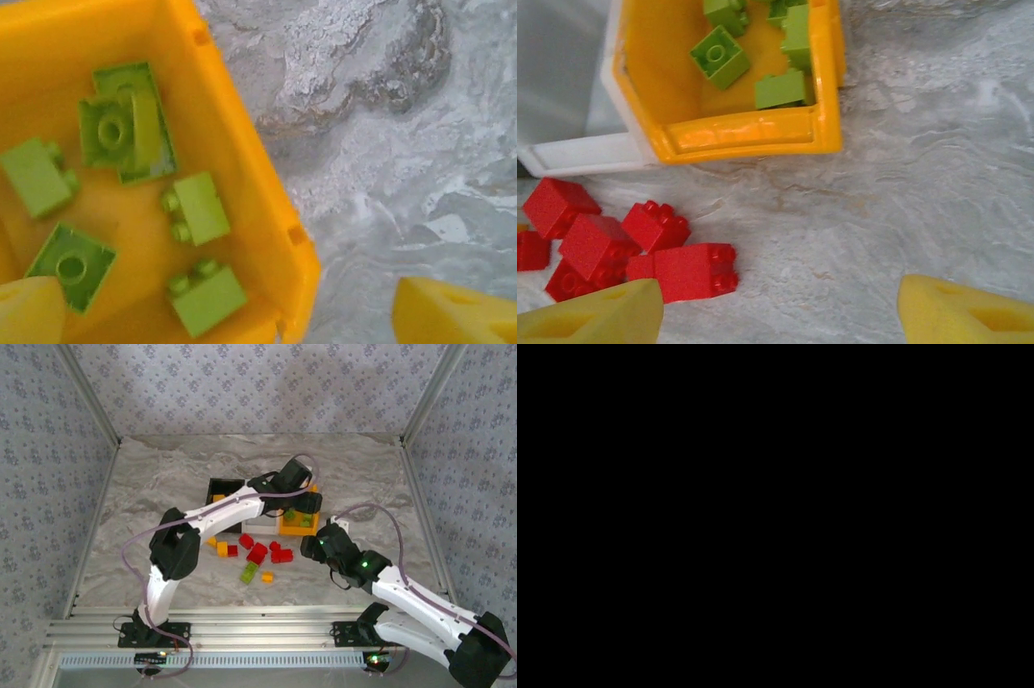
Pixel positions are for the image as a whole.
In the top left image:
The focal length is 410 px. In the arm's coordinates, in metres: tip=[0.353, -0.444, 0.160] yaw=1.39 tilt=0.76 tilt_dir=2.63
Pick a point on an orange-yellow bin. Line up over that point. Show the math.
Orange-yellow bin: at (8, 73)
Where the gripper would land: (152, 276)
Error right in the image ≈ -0.072 m
Error up in the image ≈ 0.086 m
Image right, in the arm's axes = (cos(yaw), sin(yaw)) = (cos(1.39), sin(1.39)) = (0.180, 0.984)
Image up, in the arm's axes = (-sin(yaw), cos(yaw)) = (-0.984, 0.180)
Move = error right × image right + error up × image up = -0.072 × (0.180, 0.984) + 0.086 × (-0.984, 0.180) = (-0.098, -0.055) m
New position = tip + move = (0.353, -0.444) + (-0.098, -0.055) = (0.255, -0.499) m
Distance to move = √((-0.098)² + (-0.055)²) = 0.112 m
Lined up before moving (within 0.02 m)? 0.112 ≥ 0.02, so no
